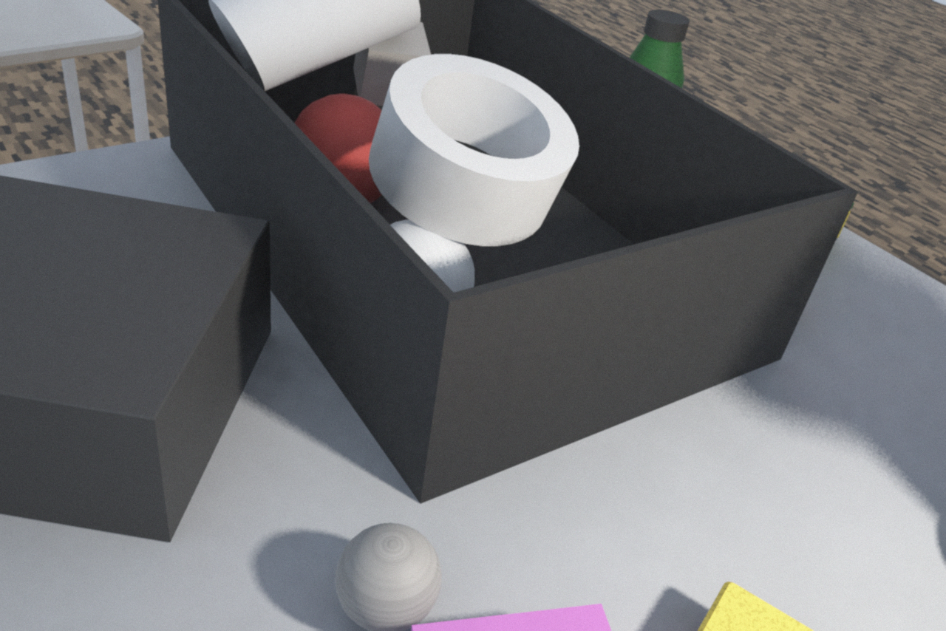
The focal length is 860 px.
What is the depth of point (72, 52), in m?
1.580
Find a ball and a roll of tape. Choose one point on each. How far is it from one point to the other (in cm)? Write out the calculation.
Ball: pixel (388, 578), depth ~ 32.5 cm
Roll of tape: pixel (459, 174), depth ~ 43.8 cm
Offset across the image ~ 17.4 cm
Depth offset = 43.8 - 32.5 = 11.3 cm
Distance = sqrt(offset across the image**2 + depth offset**2) = sqrt(17.4**2 + 11.3**2) = 20.7 cm
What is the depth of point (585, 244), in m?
0.607
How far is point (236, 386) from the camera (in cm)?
43.3
